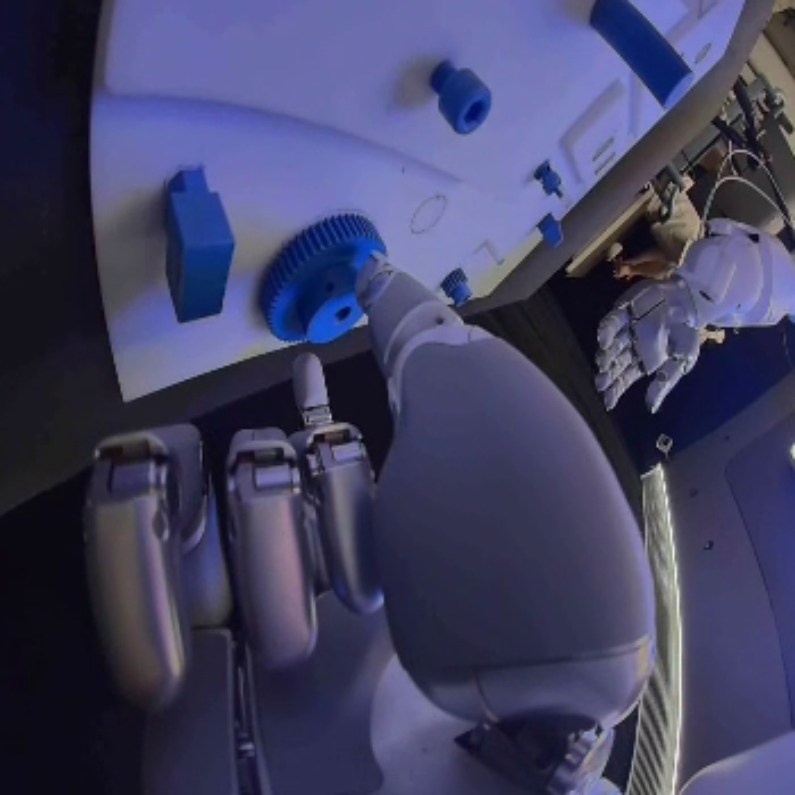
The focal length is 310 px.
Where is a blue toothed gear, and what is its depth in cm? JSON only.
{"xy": [307, 291], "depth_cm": 11.9}
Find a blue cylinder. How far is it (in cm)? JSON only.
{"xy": [464, 98], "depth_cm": 6.6}
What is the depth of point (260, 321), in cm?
13.8
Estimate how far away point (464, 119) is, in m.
0.071
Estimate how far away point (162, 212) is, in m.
0.064
